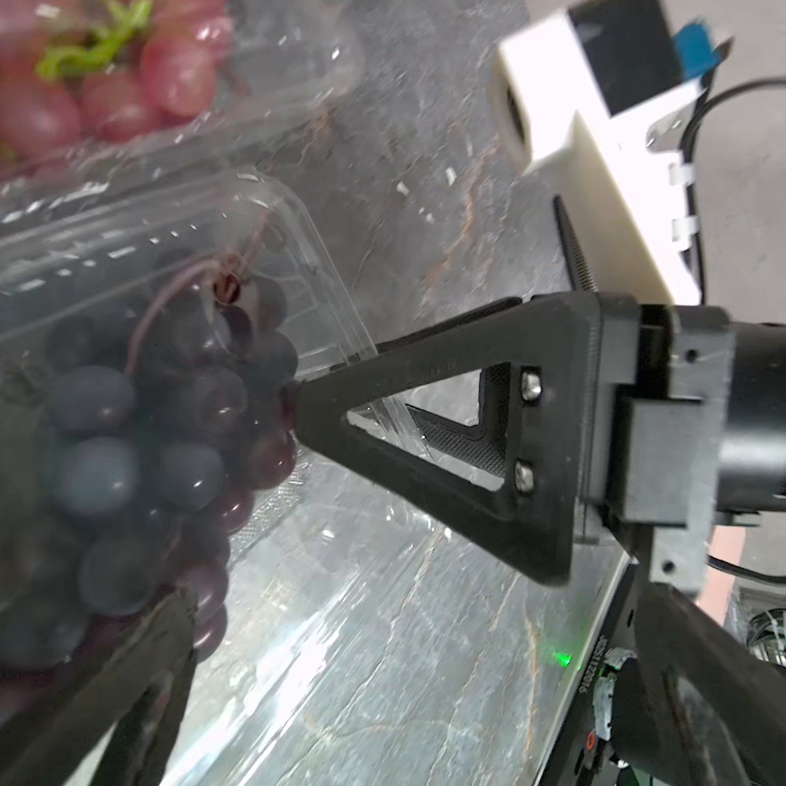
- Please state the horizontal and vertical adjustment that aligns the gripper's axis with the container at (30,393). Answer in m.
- 0.12 m left, then 0.02 m up
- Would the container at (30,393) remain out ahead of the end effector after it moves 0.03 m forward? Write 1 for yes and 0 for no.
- 1
